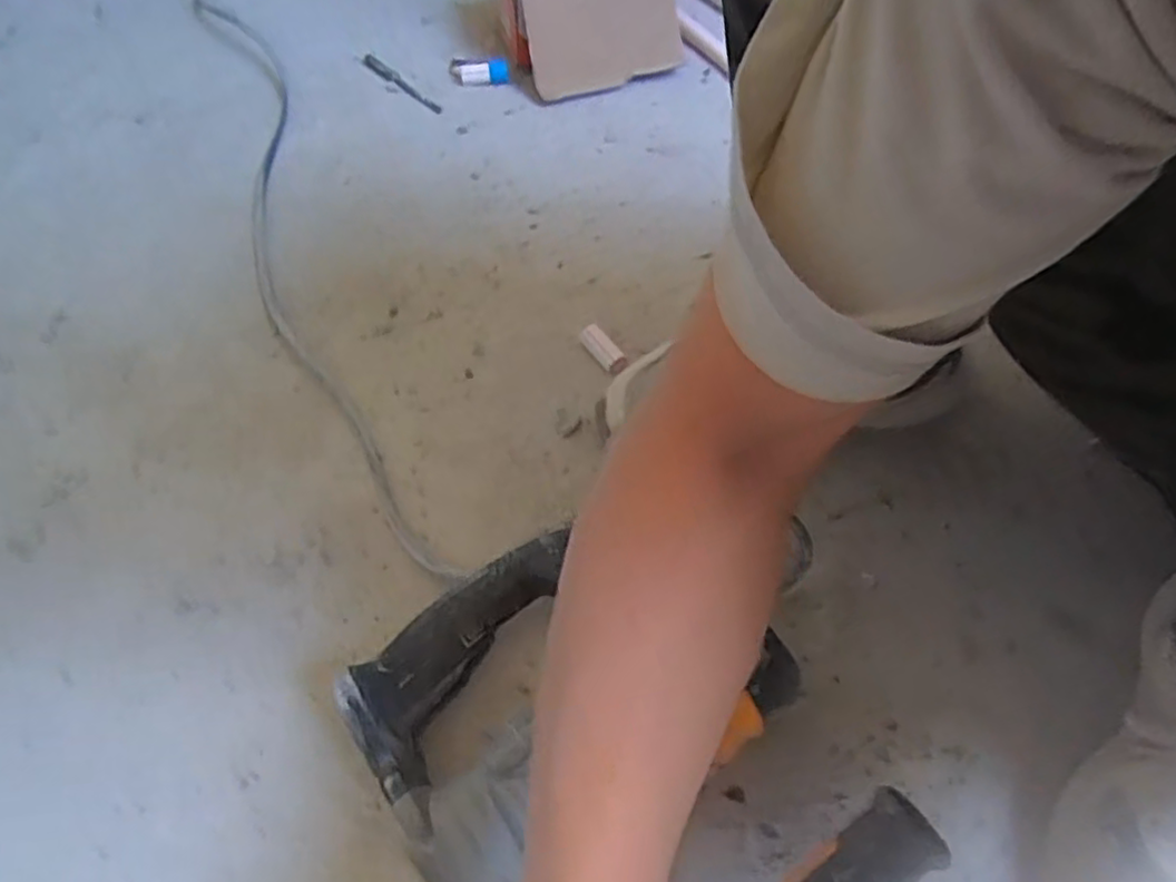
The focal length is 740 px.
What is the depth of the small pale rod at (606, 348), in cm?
62.1
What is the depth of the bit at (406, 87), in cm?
81.1
